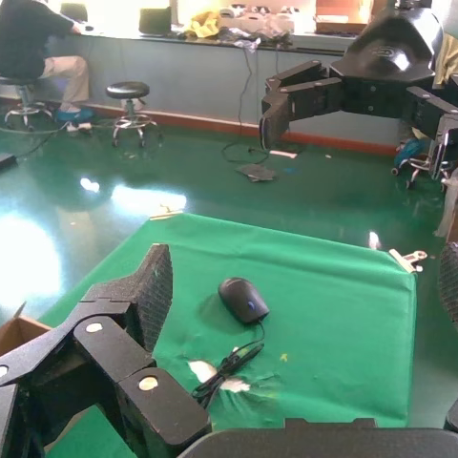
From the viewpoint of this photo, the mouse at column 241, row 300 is 67.5 centimeters away.
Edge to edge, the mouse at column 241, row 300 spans 5.7 centimeters.
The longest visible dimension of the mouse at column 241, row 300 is 9.3 centimeters.
